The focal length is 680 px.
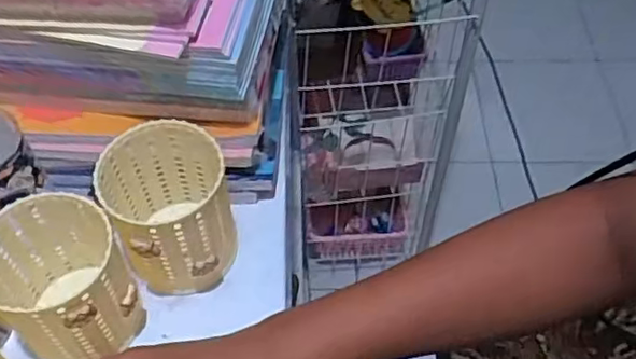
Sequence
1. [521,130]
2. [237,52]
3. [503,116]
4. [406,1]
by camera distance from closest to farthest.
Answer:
[237,52] < [406,1] < [503,116] < [521,130]

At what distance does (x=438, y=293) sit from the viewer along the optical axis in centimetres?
44.6

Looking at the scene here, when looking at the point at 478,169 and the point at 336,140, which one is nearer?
the point at 336,140

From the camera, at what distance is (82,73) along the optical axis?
0.47m

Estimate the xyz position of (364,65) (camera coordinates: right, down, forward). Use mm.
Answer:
(83, -205, 1221)

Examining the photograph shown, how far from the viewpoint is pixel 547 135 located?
2.15 m

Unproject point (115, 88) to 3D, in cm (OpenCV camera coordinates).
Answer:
(-14.6, -6.5, 48.2)

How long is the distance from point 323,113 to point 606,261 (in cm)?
80.6

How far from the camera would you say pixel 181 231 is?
42.9 cm

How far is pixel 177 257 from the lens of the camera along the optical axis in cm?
44.9

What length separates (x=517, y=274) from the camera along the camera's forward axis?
1.472ft

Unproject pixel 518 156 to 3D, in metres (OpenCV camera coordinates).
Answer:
(0.563, -0.064, 1.940)

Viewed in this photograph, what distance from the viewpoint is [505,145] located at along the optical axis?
1.92 m

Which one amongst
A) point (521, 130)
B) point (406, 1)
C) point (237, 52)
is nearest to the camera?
point (237, 52)

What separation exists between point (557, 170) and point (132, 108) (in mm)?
1718

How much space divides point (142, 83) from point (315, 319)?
20.1 cm

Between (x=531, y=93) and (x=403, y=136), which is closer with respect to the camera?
(x=403, y=136)

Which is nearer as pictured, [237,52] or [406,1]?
[237,52]

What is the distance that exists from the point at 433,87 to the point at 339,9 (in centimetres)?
22.3

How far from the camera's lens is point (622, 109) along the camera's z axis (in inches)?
86.41

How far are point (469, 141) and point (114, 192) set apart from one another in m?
1.51

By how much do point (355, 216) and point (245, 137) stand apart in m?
1.13

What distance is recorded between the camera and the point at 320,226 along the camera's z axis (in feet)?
5.15
